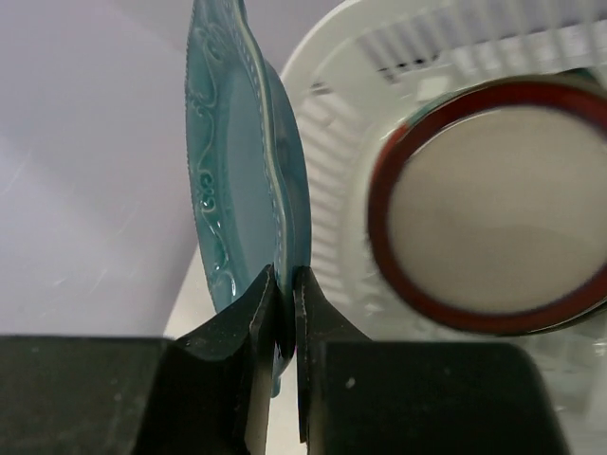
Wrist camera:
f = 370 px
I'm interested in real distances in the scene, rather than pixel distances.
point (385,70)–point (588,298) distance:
30 cm
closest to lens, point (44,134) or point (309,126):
Point (309,126)
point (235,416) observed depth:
7 cm
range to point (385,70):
41 cm
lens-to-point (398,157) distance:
35 cm
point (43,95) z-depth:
60 cm
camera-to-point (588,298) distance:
23 cm
